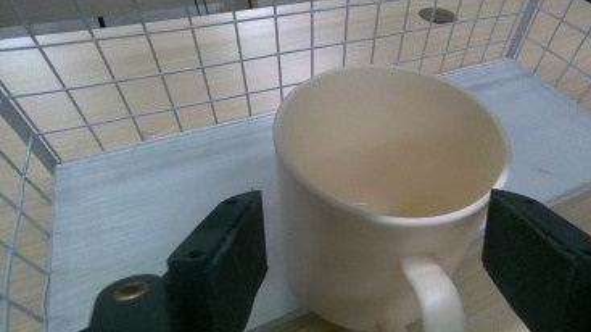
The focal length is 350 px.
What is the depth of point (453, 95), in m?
0.159
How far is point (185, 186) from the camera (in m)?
0.216
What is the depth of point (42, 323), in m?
0.157
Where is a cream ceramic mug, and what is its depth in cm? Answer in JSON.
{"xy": [392, 147], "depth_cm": 18.9}
